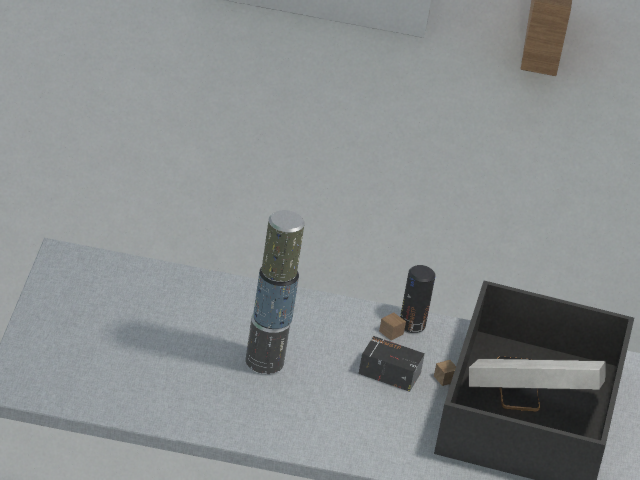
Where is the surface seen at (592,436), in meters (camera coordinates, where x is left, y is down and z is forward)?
(-0.513, 0.370, 4.602)

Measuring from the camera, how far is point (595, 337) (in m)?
4.759

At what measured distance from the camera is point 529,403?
4644 mm

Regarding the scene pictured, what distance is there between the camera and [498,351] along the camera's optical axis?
4774 millimetres

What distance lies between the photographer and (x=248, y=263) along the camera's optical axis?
6.344 m

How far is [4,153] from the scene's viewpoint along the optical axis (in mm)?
6601

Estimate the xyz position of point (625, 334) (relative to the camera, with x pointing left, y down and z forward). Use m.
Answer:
(-0.584, 0.181, 4.676)

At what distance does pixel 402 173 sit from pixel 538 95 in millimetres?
636

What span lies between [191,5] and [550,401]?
117.20 inches

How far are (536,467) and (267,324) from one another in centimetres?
56.4

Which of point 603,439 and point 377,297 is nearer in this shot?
point 603,439

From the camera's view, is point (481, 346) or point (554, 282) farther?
point (554, 282)

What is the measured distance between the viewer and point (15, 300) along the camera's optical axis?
20.001 feet

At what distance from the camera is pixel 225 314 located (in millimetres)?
4763

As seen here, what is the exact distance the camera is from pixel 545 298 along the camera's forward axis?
473.6 cm

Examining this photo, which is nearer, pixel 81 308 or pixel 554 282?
pixel 81 308

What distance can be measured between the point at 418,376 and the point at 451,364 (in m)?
0.067
